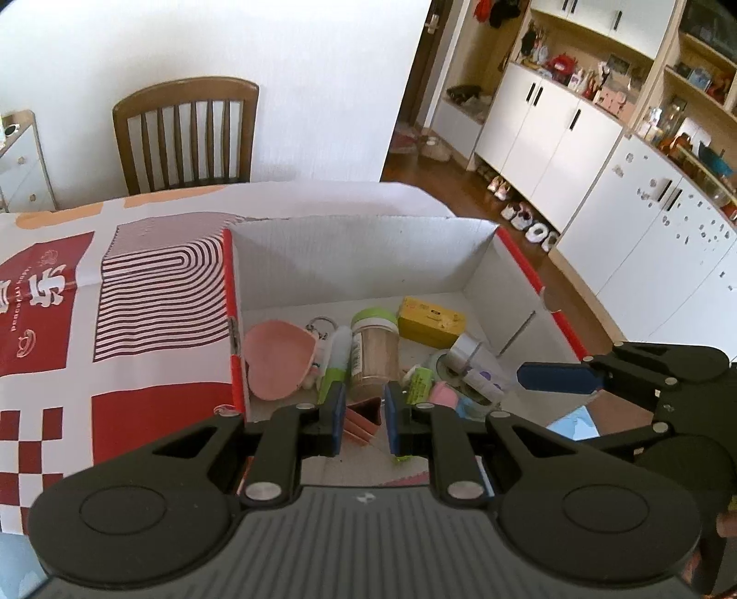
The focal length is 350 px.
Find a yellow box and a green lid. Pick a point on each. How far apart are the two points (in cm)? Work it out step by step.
Yellow box: at (431, 322), depth ≈ 34.4 cm
Green lid: at (375, 314), depth ≈ 31.6 cm
Offset across the image ≈ 5.8 cm
Depth offset = 34.4 − 31.6 = 2.8 cm
Straight-line distance = √(offset across the image² + depth offset²) = √(5.8² + 2.8²) = 6.4 cm
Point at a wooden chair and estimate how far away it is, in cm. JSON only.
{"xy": [184, 132], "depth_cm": 89.4}
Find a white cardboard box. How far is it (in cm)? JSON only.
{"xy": [349, 258], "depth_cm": 33.4}
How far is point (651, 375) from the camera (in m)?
0.130
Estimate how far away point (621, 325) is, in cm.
154.2
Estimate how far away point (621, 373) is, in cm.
14.5
